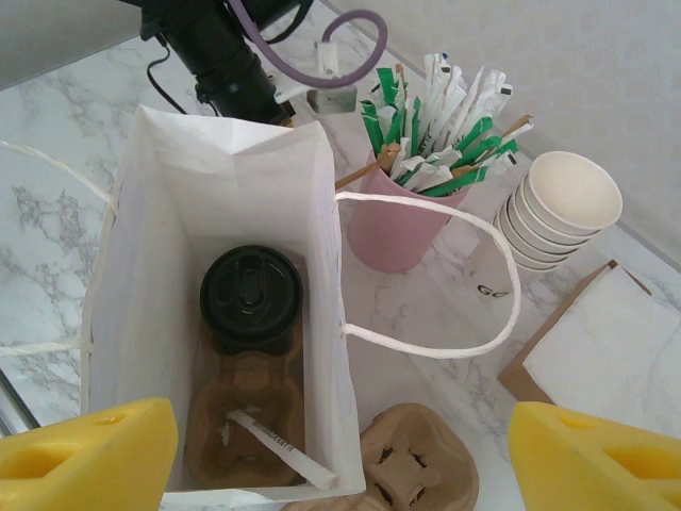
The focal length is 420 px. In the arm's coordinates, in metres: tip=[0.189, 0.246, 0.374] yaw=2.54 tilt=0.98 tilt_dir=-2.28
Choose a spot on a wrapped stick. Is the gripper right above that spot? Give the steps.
Wrapped stick: pixel (282, 449)
Where the gripper would land: (295, 470)
Gap right in the picture ≈ -0.007 m
Gap up in the picture ≈ 0.014 m
Picture right, in the arm's axes = (cos(yaw), sin(yaw)) = (cos(2.54), sin(2.54)) = (-0.824, 0.566)
Picture up, in the arm's axes = (-sin(yaw), cos(yaw)) = (-0.566, -0.824)
Move = gap right × picture right + gap up × picture up = -0.007 × (-0.824, 0.566) + 0.014 × (-0.566, -0.824) = (-0.002, -0.015) m
New position = tip + move = (0.189, 0.246) + (-0.002, -0.015) = (0.187, 0.231) m
Length of the move = √((-0.002)² + (-0.015)²) = 0.015 m
Lined up (within 0.02 m)? 0.015 < 0.02, so yes
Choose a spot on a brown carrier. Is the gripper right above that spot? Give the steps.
Brown carrier: pixel (239, 411)
Where the gripper would land: (295, 470)
Gap right in the picture ≈ -0.050 m
Gap up in the picture ≈ 0.060 m
Picture right, in the arm's axes = (cos(yaw), sin(yaw)) = (cos(2.54), sin(2.54)) = (-0.824, 0.566)
Picture up, in the arm's axes = (-sin(yaw), cos(yaw)) = (-0.566, -0.824)
Move = gap right × picture right + gap up × picture up = -0.050 × (-0.824, 0.566) + 0.060 × (-0.566, -0.824) = (0.007, -0.078) m
New position = tip + move = (0.189, 0.246) + (0.007, -0.078) = (0.196, 0.168) m
Length of the move = √(0.007² + (-0.078)²) = 0.078 m
Lined up (within 0.02 m)? 0.078 ≥ 0.02, so no
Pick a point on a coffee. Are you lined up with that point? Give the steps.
Coffee: pixel (252, 297)
Where the gripper would land: (295, 470)
Gap right in the picture ≈ -0.040 m
Gap up in the picture ≈ 0.131 m
Picture right, in the arm's axes = (cos(yaw), sin(yaw)) = (cos(2.54), sin(2.54)) = (-0.824, 0.566)
Picture up, in the arm's axes = (-sin(yaw), cos(yaw)) = (-0.566, -0.824)
Move = gap right × picture right + gap up × picture up = -0.040 × (-0.824, 0.566) + 0.131 × (-0.566, -0.824) = (-0.041, -0.131) m
New position = tip + move = (0.189, 0.246) + (-0.041, -0.131) = (0.148, 0.115) m
Length of the move = √((-0.041)² + (-0.131)²) = 0.137 m
Lined up (within 0.02 m)? 0.137 ≥ 0.02, so no
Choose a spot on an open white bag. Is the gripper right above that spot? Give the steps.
Open white bag: pixel (229, 170)
Where the gripper would land: (295, 470)
Gap right in the picture ≈ -0.059 m
Gap up in the picture ≈ 0.183 m
Picture right, in the arm's axes = (cos(yaw), sin(yaw)) = (cos(2.54), sin(2.54)) = (-0.824, 0.566)
Picture up, in the arm's axes = (-sin(yaw), cos(yaw)) = (-0.566, -0.824)
Move = gap right × picture right + gap up × picture up = -0.059 × (-0.824, 0.566) + 0.183 × (-0.566, -0.824) = (-0.055, -0.184) m
New position = tip + move = (0.189, 0.246) + (-0.055, -0.184) = (0.134, 0.062) m
Length of the move = √((-0.055)² + (-0.184)²) = 0.192 m
Lined up (within 0.02 m)? 0.192 ≥ 0.02, so no
